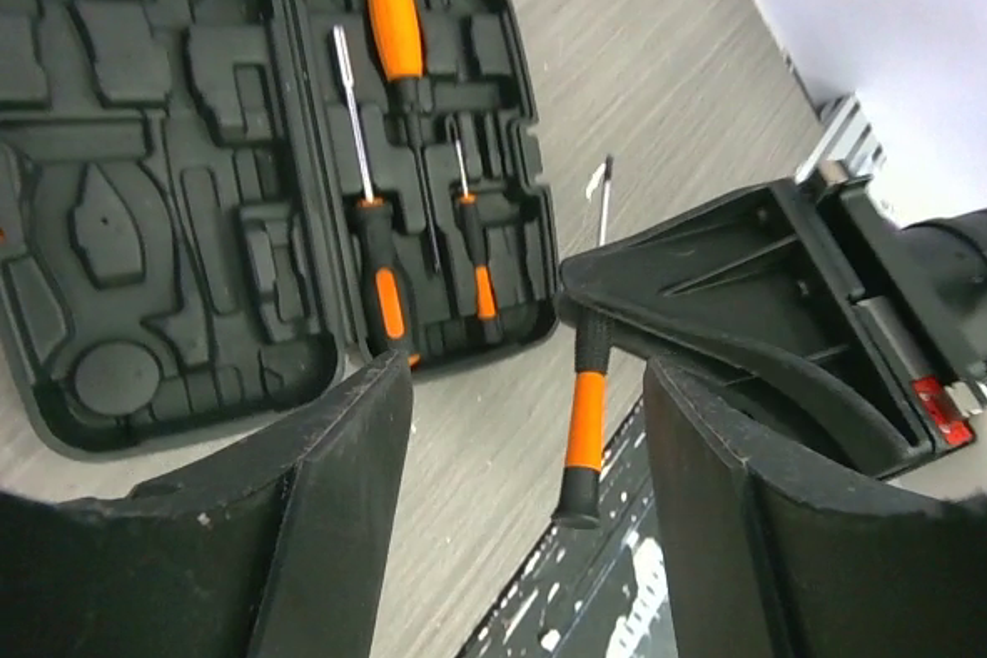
How far is it from the fingertips to the small screwdriver at (391,333)? Say it as you would aloud.
Two hundred thirty-six millimetres
For the tool case at (179,174), what's the left/right correction for the gripper? Say it as you would aloud.
Left by one hundred eighty-four millimetres
Tell me the sideways distance I'd have to cover to line up with the fat orange-handled screwdriver at (391,2). Say it as you would aloud.
Left by eighty-four millimetres
How much more forward travel do the fingers need to be level with the tool case at (179,174)? Say it as you would aloud.
One hundred seventy-eight millimetres
